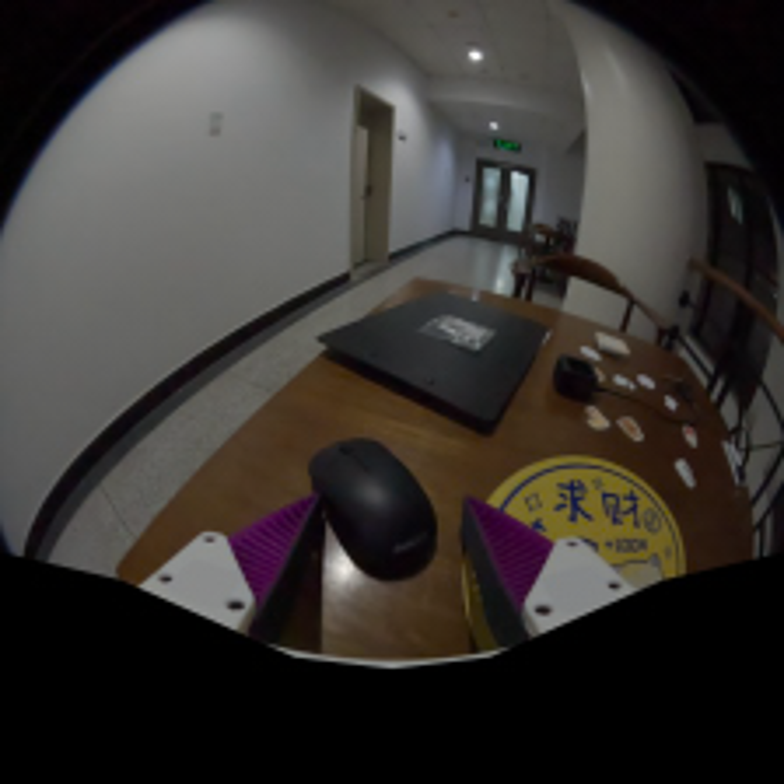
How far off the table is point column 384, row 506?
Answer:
6.9 centimetres.
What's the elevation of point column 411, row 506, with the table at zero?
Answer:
6.6 centimetres.
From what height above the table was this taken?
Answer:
19.5 centimetres.
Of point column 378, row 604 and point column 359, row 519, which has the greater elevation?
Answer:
Point column 359, row 519.
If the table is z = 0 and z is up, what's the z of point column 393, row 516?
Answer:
6.7 centimetres.
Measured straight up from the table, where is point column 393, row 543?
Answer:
5.8 centimetres.
